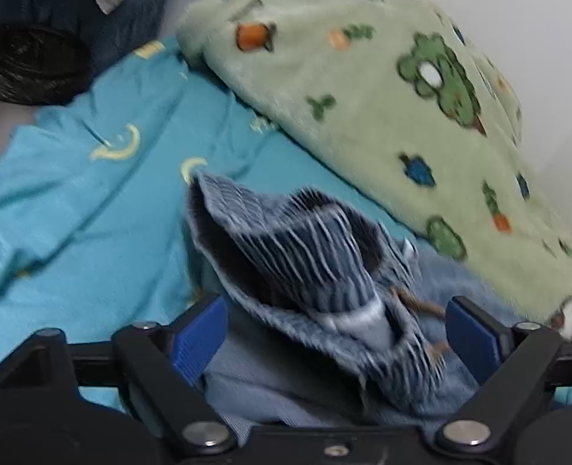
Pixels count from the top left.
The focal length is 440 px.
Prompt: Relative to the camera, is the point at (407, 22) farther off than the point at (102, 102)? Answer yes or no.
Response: yes

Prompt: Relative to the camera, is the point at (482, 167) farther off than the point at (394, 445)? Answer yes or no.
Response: yes

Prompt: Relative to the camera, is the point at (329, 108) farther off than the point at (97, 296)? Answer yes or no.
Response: yes

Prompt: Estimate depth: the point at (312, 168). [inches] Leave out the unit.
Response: 21.5

